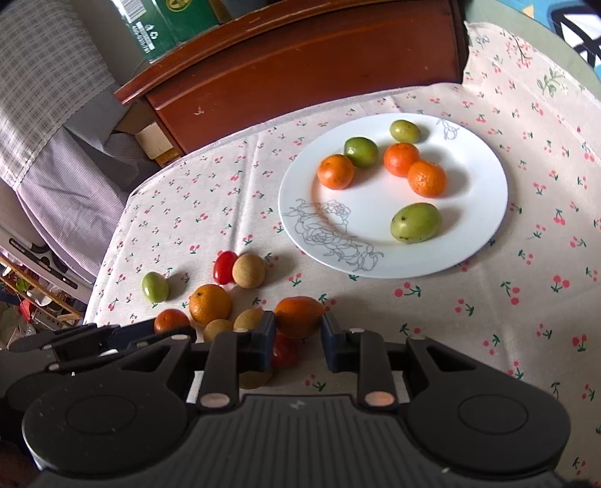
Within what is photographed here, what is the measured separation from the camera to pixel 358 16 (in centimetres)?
23.5

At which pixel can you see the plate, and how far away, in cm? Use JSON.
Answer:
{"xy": [484, 233], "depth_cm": 16.3}

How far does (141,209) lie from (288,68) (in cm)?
29.7

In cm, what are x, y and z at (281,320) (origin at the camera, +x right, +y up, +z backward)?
(-0.8, -3.5, -14.0)

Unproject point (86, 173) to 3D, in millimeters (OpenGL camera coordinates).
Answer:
(-435, 161, -439)

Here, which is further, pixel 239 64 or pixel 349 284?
pixel 239 64

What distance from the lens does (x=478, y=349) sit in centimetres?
13.5

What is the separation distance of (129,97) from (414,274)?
40.4 centimetres

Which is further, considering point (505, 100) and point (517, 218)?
point (505, 100)

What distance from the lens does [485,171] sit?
193 millimetres

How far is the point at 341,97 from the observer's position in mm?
334

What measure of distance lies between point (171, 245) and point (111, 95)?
0.498 metres

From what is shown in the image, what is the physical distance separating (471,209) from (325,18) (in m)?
0.267

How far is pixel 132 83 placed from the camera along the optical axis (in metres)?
0.275

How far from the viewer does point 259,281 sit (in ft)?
0.705

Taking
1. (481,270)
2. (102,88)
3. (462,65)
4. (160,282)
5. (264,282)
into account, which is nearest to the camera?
(481,270)

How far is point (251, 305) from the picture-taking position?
21.5 centimetres

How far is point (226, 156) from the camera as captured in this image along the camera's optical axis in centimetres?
36.9
